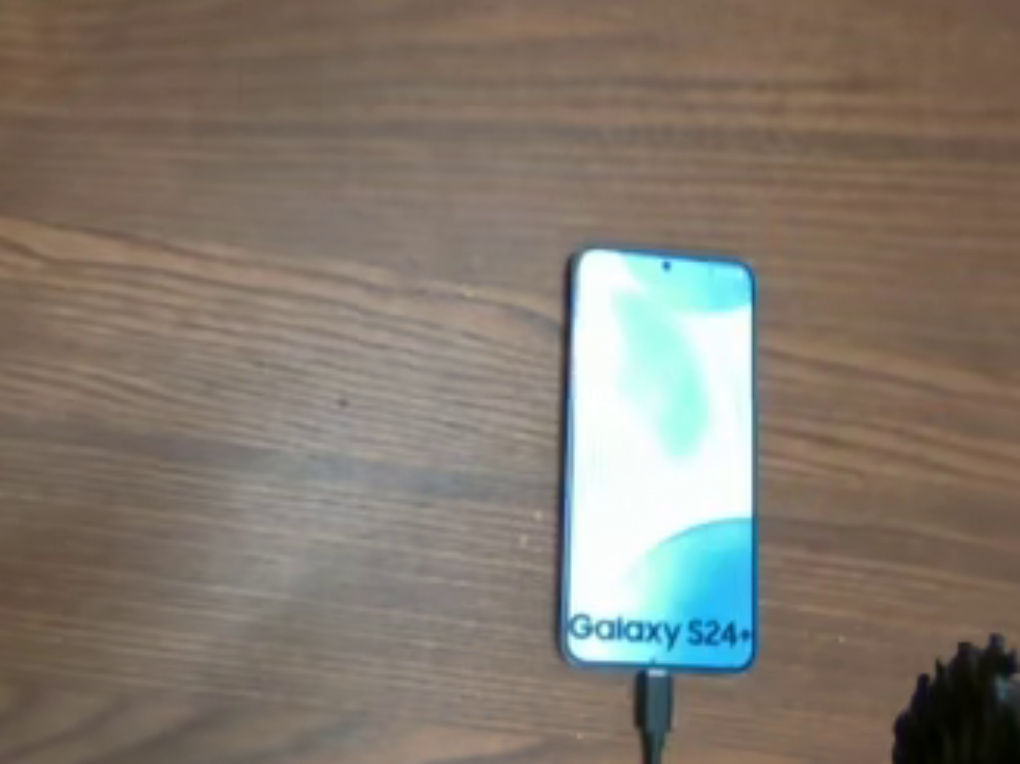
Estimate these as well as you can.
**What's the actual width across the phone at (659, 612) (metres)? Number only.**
0.074

